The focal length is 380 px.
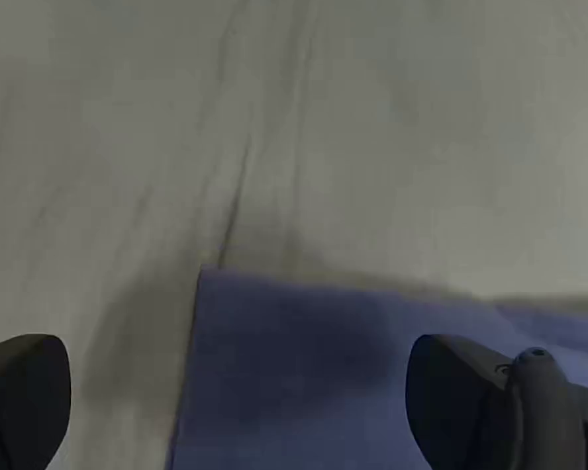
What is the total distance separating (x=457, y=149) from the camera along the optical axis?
17.4 cm

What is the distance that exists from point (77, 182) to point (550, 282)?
0.224 m

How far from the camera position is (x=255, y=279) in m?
0.129

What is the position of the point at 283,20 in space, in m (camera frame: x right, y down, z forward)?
(-0.003, -0.105, 0.165)

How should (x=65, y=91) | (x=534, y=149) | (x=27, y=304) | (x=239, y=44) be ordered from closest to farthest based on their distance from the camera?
(x=27, y=304) → (x=65, y=91) → (x=239, y=44) → (x=534, y=149)

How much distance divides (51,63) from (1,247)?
0.268 feet

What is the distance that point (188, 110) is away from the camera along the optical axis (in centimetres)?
13.8

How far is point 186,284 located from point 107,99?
3.13 inches

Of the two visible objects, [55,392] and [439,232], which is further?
[439,232]

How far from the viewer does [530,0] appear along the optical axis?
0.872ft

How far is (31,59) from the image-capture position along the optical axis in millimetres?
122

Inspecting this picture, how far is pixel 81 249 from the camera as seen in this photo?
0.373 feet

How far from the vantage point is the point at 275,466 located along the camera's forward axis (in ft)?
0.369

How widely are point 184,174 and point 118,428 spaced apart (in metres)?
0.092

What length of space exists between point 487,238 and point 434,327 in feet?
0.165

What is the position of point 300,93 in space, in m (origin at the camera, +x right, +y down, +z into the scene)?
(0.004, -0.061, 0.155)

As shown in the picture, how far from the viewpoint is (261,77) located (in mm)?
152

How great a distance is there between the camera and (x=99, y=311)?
4.37 inches

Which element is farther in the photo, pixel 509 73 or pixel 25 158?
pixel 509 73

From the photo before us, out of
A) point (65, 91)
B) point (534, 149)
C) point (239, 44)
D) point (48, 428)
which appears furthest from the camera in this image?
point (534, 149)

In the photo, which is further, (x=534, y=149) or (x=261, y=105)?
(x=534, y=149)

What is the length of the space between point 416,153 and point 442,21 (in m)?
0.111

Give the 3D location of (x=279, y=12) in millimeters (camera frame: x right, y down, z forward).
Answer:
(-5, -111, 166)
